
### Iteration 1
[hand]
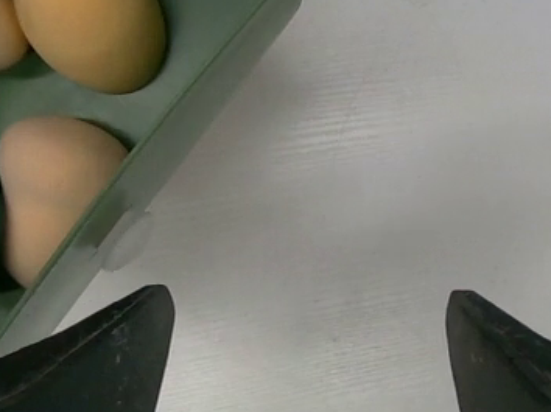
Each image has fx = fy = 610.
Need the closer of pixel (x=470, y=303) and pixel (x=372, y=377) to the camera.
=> Pixel (x=470, y=303)

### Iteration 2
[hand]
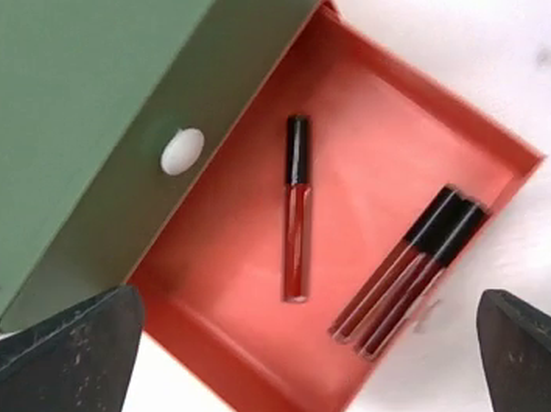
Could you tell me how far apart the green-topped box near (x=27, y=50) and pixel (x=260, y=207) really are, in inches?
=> 6.0 inches
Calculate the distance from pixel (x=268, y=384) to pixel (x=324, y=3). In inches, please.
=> 8.0 inches
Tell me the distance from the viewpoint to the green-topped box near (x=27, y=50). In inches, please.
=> 9.5 inches
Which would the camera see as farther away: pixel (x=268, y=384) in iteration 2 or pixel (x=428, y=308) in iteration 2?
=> Pixel (x=428, y=308) in iteration 2
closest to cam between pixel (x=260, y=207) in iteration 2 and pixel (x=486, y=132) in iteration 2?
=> Pixel (x=486, y=132) in iteration 2

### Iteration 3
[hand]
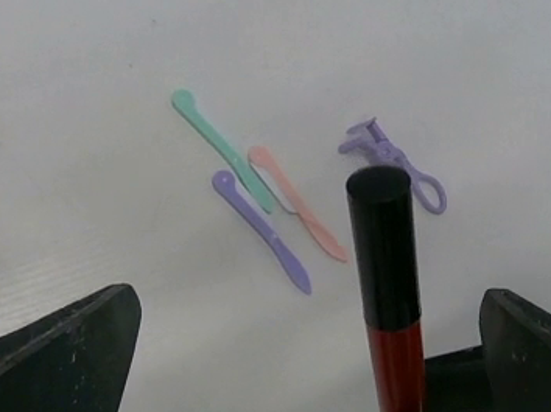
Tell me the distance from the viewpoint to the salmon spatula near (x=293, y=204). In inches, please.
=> 17.2 inches
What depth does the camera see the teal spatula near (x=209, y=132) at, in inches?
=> 16.9 inches

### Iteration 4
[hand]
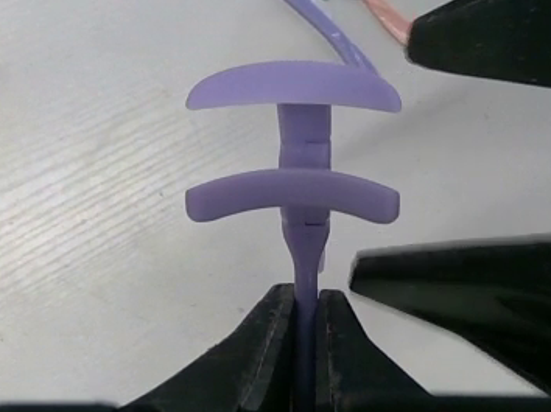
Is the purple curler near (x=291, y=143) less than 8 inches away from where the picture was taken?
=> Yes
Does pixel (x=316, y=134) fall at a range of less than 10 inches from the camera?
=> Yes
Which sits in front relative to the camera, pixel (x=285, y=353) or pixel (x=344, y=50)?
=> Pixel (x=285, y=353)
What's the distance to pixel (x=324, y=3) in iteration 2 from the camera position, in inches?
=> 11.5 inches
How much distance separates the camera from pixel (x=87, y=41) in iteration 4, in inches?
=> 12.6 inches
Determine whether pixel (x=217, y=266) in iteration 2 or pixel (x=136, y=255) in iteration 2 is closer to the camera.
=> Pixel (x=136, y=255) in iteration 2
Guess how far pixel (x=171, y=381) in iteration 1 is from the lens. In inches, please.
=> 14.5 inches
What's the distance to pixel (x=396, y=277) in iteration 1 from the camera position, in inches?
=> 13.9 inches
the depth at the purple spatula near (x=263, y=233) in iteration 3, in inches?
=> 16.7 inches
